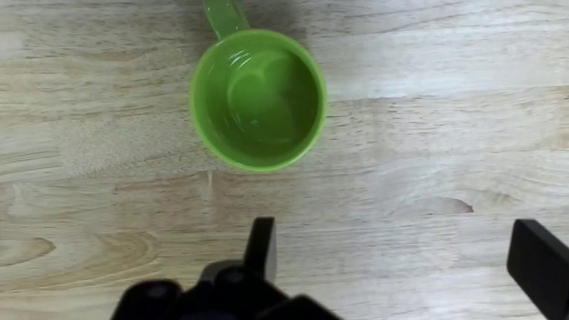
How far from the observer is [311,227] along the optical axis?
1.249ft

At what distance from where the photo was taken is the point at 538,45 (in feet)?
1.11

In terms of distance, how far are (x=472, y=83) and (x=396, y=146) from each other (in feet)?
0.26

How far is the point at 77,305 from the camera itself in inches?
16.26

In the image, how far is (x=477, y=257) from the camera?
372 mm

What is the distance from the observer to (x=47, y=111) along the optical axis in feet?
1.26

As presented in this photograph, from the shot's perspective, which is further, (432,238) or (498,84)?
(432,238)

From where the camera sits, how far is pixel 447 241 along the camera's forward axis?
37.2 cm

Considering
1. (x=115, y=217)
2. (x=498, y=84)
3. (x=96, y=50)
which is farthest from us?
(x=115, y=217)

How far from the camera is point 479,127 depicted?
1.161ft

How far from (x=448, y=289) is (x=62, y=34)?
0.39 meters

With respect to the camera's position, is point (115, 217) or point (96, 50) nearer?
point (96, 50)

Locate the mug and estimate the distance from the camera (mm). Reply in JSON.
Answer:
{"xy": [257, 102], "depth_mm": 365}

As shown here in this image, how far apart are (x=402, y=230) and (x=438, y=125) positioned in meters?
0.10

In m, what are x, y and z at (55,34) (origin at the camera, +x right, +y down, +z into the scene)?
(-0.184, -0.100, 0.372)

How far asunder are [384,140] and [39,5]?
298mm

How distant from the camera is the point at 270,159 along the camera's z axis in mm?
303

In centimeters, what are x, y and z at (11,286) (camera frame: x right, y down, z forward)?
(-25.1, 11.7, 41.5)
